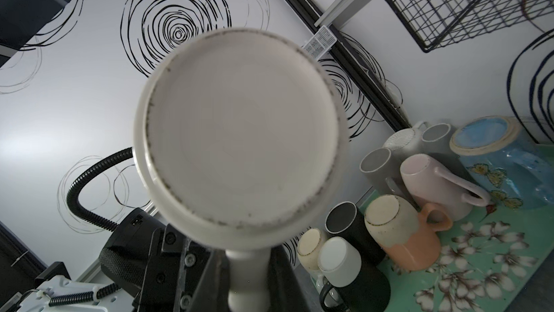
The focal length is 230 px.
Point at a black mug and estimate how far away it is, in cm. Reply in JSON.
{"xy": [358, 281], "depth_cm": 38.3}
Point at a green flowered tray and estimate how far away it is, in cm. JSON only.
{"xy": [497, 245], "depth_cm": 33.1}
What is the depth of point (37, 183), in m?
0.62
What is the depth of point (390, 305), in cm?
38.1
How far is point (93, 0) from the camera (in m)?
0.63
